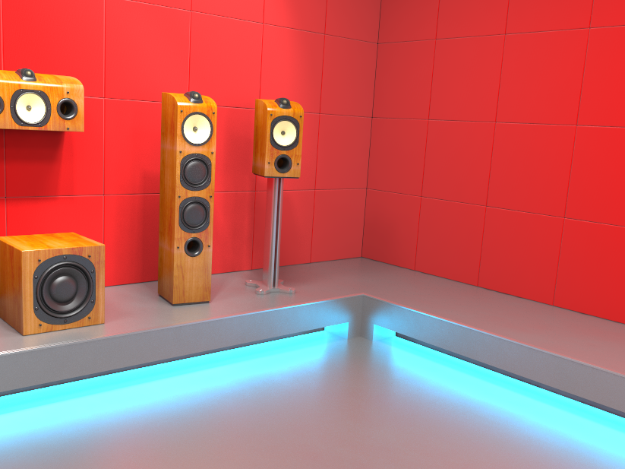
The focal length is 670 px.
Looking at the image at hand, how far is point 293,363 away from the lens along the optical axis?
3.35 meters

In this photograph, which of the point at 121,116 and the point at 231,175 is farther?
the point at 231,175

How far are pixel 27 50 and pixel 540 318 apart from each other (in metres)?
2.88

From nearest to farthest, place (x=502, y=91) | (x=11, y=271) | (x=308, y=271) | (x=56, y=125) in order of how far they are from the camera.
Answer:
(x=11, y=271) → (x=56, y=125) → (x=502, y=91) → (x=308, y=271)

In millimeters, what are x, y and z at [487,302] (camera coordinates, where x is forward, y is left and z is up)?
(3811, -984, -385)

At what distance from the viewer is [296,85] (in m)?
4.28

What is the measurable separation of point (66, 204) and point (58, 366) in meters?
1.02

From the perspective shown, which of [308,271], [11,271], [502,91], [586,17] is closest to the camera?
[11,271]

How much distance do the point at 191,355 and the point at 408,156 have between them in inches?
81.3

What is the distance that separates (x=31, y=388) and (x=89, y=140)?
1.29 m

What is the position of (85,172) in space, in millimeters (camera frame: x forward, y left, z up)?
(3439, 1170, 317)

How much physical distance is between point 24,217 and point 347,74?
2310 mm

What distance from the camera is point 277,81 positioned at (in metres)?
4.17

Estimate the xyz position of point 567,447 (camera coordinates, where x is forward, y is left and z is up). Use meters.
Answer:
(2.63, -0.99, -0.83)

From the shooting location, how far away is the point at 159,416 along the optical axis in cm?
265

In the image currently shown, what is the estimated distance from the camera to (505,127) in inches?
157

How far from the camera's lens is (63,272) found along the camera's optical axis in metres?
2.82

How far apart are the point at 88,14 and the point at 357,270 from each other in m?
2.23

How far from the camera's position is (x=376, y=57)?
4.71 m

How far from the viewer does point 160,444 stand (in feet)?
7.93

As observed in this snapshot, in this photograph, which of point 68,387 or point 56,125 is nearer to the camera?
point 68,387

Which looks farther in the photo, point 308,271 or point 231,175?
point 308,271

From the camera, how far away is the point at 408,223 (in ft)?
15.0
